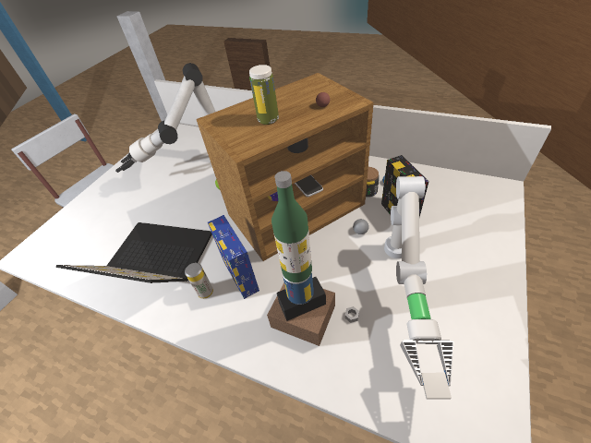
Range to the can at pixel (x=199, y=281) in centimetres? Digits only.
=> 102.3
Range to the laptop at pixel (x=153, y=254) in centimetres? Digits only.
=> 123.1
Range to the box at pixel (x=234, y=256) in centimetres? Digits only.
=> 94.0
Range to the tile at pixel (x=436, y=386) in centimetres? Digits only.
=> 70.8
